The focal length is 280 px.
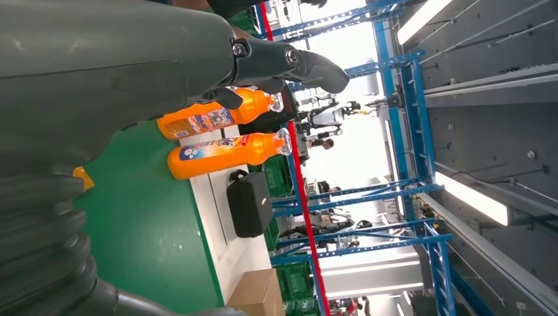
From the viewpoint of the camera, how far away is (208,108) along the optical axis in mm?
636

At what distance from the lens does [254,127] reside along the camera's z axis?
1.972m
